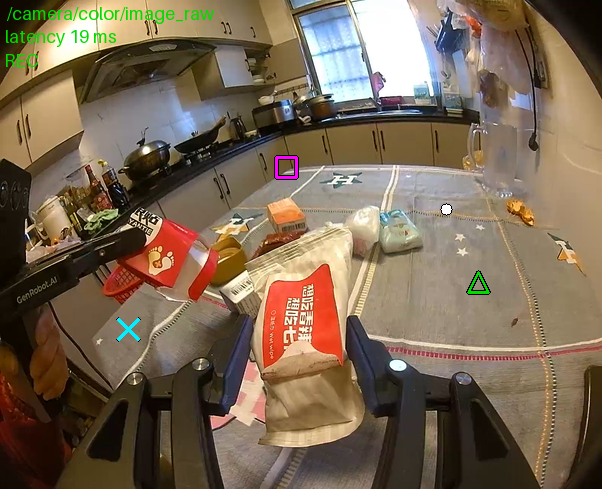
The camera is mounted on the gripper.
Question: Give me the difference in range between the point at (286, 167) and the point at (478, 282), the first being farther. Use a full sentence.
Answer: The range offset of the point at (286, 167) beyond the point at (478, 282) is 1.519 m.

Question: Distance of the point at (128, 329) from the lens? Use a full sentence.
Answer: Seen from the camera, the point at (128, 329) lies at a depth of 0.262 m.

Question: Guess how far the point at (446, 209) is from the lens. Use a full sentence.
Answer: The point at (446, 209) appears at a camera distance of 0.322 m.

